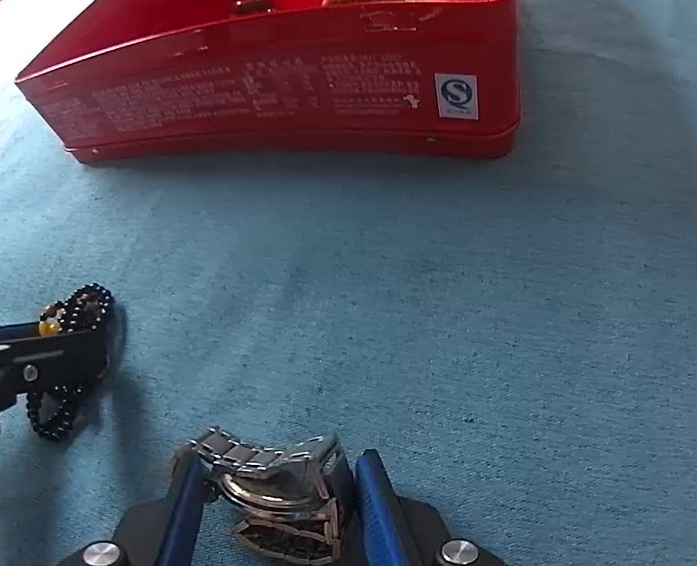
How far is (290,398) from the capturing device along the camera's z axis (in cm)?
14.6

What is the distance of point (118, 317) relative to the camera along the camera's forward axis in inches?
7.01

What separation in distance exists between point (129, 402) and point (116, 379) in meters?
0.013

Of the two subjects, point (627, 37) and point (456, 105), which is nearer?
point (456, 105)

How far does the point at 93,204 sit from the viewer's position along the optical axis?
0.222m

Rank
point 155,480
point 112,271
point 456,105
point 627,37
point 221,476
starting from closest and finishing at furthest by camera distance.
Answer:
point 221,476
point 155,480
point 456,105
point 112,271
point 627,37

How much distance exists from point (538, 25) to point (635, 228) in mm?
151

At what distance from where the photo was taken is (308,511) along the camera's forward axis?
0.338 feet

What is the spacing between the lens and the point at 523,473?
0.398 feet

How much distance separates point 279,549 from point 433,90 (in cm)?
15.7

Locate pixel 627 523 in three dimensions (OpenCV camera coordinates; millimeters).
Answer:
(83, 64, 107)

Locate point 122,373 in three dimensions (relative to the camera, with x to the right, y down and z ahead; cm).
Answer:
(-8.5, 3.3, 16.4)

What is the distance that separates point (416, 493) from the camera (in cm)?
12.4

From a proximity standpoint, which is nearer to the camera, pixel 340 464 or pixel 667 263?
pixel 340 464

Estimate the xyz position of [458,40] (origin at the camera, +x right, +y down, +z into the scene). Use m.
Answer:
(0.039, -0.081, 0.142)

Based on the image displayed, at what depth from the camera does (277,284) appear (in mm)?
170

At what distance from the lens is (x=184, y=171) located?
217 mm

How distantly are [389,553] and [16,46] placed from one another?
0.733 m

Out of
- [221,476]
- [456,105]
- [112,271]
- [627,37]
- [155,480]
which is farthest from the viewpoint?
[627,37]

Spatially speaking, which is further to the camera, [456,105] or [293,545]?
[456,105]

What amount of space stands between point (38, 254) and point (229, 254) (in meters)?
0.118

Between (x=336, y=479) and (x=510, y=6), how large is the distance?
15.1cm

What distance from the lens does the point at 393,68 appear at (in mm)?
159
